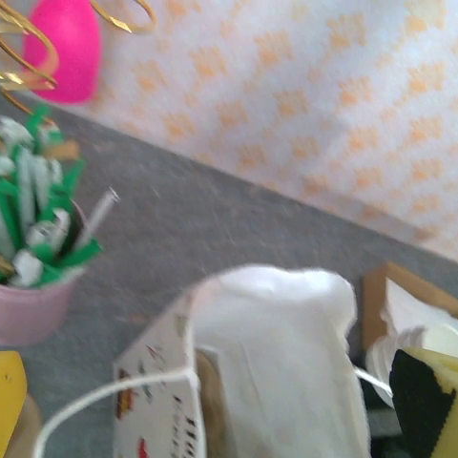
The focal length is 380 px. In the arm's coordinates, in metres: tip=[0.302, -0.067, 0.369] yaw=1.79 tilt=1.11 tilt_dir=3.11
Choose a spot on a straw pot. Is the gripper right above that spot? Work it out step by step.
Straw pot: pixel (14, 303)
Going straight down, the gripper lands at: (42, 453)
Error right in the image ≈ -0.057 m
Error up in the image ≈ 0.096 m
Image right, in the arm's axes = (cos(yaw), sin(yaw)) = (cos(1.79), sin(1.79)) = (-0.217, 0.976)
Image up, in the arm's axes = (-sin(yaw), cos(yaw)) = (-0.976, -0.217)
Move = error right × image right + error up × image up = -0.057 × (-0.217, 0.976) + 0.096 × (-0.976, -0.217) = (-0.081, -0.076) m
Goal = tip + move = (0.302, -0.067) + (-0.081, -0.076) = (0.221, -0.143) m
Length of the move = √((-0.081)² + (-0.076)²) = 0.111 m
Lined up (within 0.02 m)? 0.111 ≥ 0.02, so no
